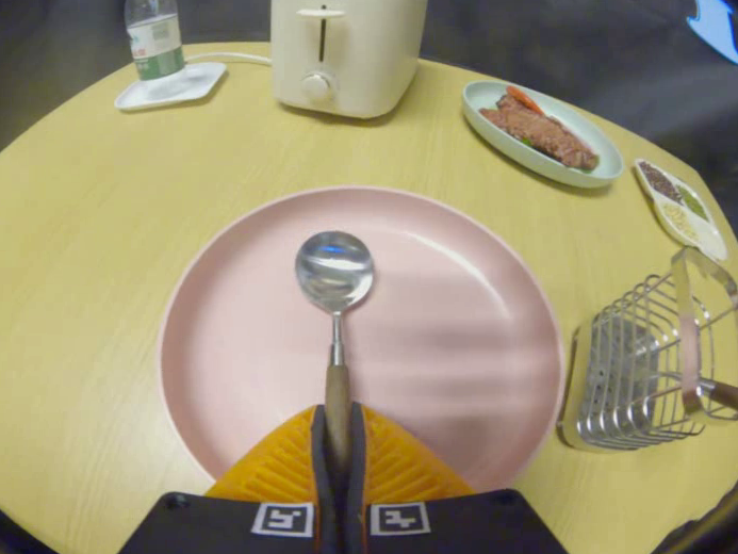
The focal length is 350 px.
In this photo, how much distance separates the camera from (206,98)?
0.32 metres

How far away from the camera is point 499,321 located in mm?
197

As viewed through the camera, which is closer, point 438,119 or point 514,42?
point 438,119

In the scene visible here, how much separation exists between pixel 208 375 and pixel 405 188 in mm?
206

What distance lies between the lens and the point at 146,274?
0.20 metres

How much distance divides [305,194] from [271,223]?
1.16 inches

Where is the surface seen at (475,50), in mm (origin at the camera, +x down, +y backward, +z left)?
(-463, -478, -202)

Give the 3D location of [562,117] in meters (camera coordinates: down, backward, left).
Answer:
(-0.238, -0.364, -0.262)

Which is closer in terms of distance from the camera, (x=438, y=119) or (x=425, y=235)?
(x=425, y=235)

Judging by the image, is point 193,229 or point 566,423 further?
point 193,229

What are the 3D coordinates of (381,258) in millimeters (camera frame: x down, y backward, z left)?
(-13, -214, -8)

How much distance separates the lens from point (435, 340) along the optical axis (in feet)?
0.62

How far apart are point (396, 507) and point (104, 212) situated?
29.5 cm

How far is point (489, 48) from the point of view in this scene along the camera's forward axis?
18.29 inches

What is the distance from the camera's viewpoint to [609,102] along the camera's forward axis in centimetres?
45.8

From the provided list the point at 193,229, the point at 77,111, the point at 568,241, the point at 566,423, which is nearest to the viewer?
the point at 566,423

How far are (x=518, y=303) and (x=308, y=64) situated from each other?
11.06 inches

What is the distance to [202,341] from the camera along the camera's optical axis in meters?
0.17

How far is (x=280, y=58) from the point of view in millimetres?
255

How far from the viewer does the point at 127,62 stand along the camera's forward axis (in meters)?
0.53

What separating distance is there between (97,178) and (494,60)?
2.107 ft

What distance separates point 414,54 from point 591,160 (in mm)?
243

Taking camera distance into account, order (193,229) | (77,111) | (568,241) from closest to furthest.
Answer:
(193,229) < (568,241) < (77,111)
